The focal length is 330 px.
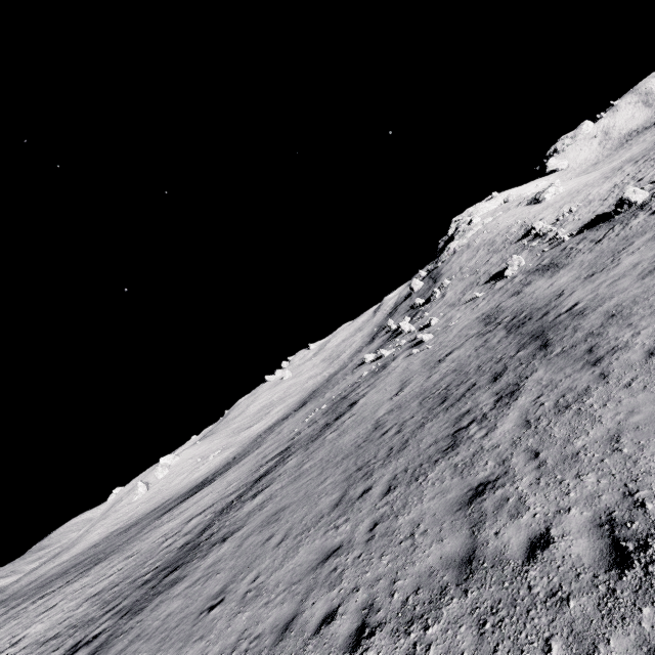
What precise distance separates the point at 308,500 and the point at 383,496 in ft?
14.0

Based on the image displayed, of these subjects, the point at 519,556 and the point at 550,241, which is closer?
the point at 519,556

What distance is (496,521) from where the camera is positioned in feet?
19.3

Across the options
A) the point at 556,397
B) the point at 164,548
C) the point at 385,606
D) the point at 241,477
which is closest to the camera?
the point at 385,606

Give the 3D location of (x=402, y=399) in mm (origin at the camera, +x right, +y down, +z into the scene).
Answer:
(3955, 3794, 17219)

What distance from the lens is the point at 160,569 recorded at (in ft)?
52.0

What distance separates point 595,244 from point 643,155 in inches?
1638

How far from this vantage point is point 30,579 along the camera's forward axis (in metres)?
44.1

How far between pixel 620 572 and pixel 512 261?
3720 cm

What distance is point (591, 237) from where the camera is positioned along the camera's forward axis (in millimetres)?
25469

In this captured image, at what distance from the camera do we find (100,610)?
15.5 meters

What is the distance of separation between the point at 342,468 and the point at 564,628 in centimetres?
1002

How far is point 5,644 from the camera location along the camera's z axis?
1961cm

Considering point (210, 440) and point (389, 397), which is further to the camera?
point (210, 440)

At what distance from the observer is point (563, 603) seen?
4.05 meters

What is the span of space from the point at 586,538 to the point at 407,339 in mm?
35552

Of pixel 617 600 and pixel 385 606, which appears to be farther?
pixel 385 606

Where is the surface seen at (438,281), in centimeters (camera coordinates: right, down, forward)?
(2299, -943, 6781)

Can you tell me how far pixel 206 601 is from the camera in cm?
1000

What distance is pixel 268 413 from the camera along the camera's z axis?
7231cm

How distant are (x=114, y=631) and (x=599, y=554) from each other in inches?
643

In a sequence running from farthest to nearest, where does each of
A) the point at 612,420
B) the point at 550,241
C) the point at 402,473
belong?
1. the point at 550,241
2. the point at 402,473
3. the point at 612,420

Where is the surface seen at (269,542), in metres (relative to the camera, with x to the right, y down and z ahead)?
(-1.95, 7.26, 11.03)
